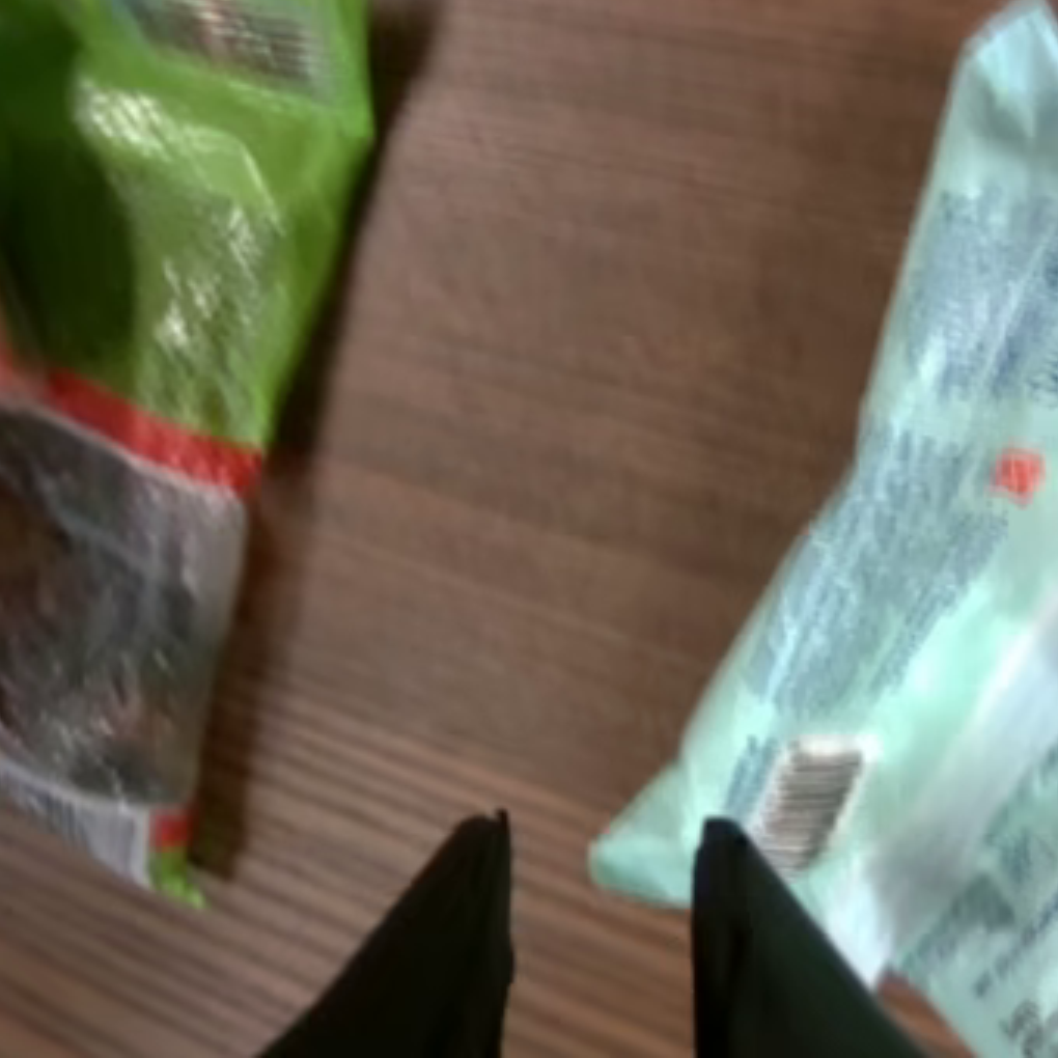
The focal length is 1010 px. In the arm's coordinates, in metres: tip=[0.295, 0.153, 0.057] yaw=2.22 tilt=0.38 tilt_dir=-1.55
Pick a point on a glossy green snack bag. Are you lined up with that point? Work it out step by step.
Glossy green snack bag: at (150, 60)
Going straight down, the gripper lands at: (738, 632)
Gap right in the image ≈ -0.099 m
Gap up in the image ≈ 0.089 m
Image right, in the arm's axes = (cos(yaw), sin(yaw)) = (cos(2.22), sin(2.22)) = (-0.605, 0.797)
Image up, in the arm's axes = (-sin(yaw), cos(yaw)) = (-0.797, -0.605)
Move = gap right × image right + gap up × image up = -0.099 × (-0.605, 0.797) + 0.089 × (-0.797, -0.605) = (-0.011, -0.133) m
Goal = tip + move = (0.295, 0.153) + (-0.011, -0.133) = (0.284, 0.020) m
Length of the move = √((-0.011)² + (-0.133)²) = 0.133 m
Lined up (within 0.02 m)? 0.133 ≥ 0.02, so no
